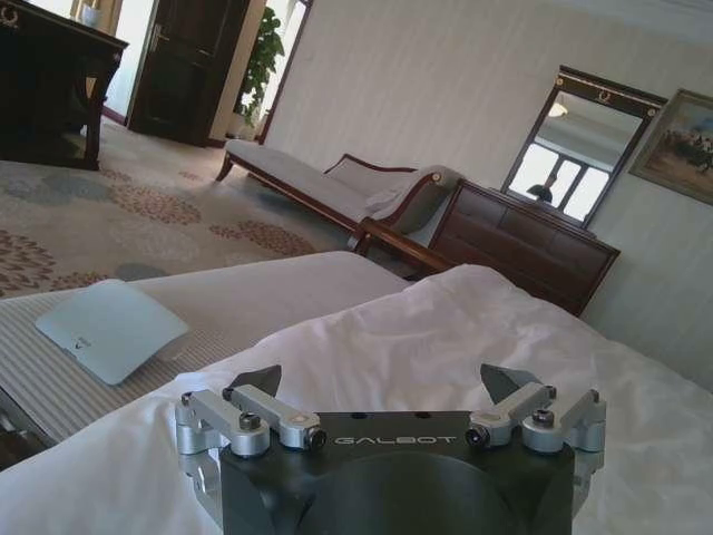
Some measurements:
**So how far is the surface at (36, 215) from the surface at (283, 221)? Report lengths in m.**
1.73 metres

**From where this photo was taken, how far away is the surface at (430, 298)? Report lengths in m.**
1.00 metres

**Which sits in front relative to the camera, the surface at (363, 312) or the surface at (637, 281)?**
the surface at (363, 312)

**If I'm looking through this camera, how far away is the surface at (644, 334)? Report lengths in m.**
3.17 metres

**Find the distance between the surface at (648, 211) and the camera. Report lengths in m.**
3.08 metres

